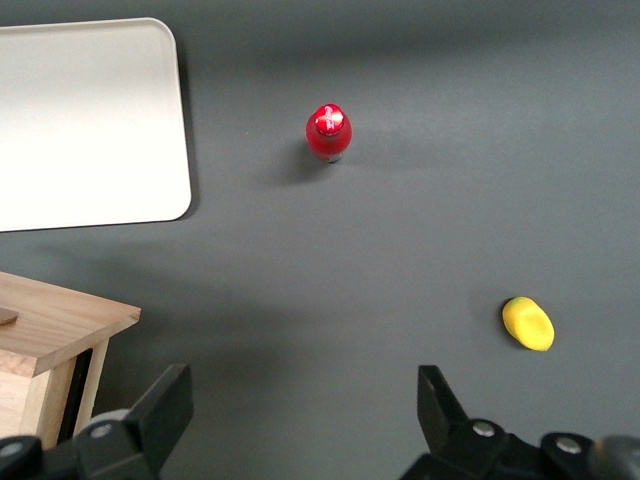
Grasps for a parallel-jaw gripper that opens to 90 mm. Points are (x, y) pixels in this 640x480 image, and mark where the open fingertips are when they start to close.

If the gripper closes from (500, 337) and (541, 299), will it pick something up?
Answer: Yes

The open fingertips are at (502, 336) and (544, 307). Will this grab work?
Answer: Yes

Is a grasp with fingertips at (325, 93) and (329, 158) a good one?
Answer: Yes

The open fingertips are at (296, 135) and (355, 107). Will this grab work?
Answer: Yes

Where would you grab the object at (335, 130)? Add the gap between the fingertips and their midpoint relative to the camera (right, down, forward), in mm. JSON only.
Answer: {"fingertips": [[322, 155], [334, 95]], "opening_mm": 61, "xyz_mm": [4, -116, 390]}

